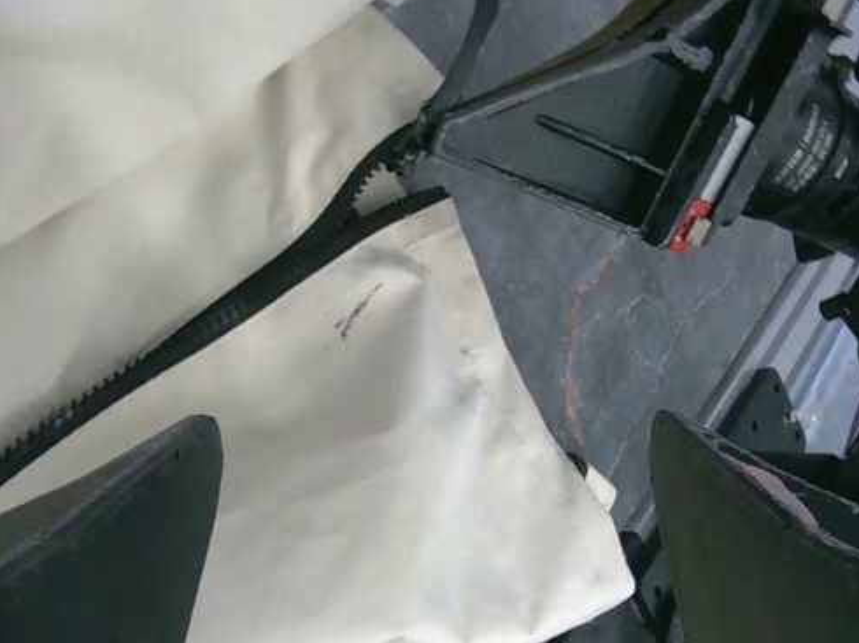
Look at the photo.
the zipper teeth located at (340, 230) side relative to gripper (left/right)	left
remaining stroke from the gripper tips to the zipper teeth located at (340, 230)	14.4 cm
